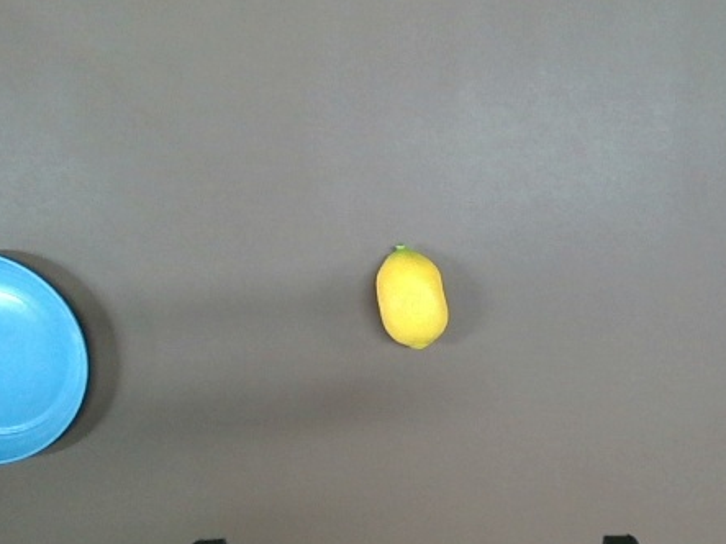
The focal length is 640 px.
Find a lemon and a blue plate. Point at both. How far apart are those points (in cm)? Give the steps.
Lemon: at (413, 308), depth ≈ 54.4 cm
Blue plate: at (9, 353), depth ≈ 58.5 cm
Difference across the image ≈ 38.3 cm
Depth difference = 58.5 - 54.4 = 4.1 cm
Distance = √(difference across the image² + depth difference²) = √(38.3² + 4.1²) = 38.5 cm
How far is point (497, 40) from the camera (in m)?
0.558
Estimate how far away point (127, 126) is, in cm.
56.3
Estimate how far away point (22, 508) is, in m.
0.622
